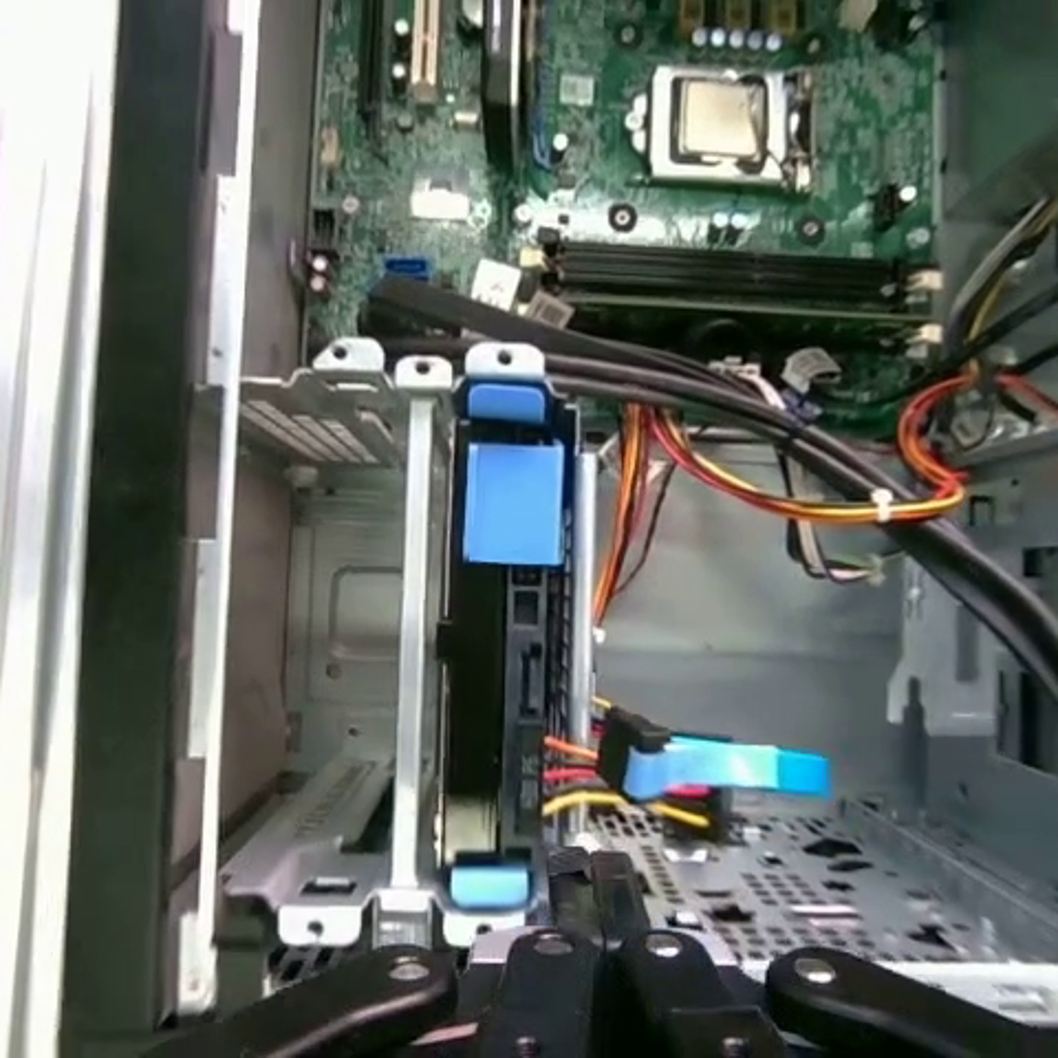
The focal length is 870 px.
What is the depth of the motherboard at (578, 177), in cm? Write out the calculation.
Real size ≈ 24.6 cm
Opposite edges: (314, 177), (935, 177)
Size in pixels = 935 - 314 = 621 px
Distance = focal length * real size / size in pixels = 870 * 24.6 / 621 = 34.5 cm
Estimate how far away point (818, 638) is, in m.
0.351
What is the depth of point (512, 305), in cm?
26.9
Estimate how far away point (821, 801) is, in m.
0.353
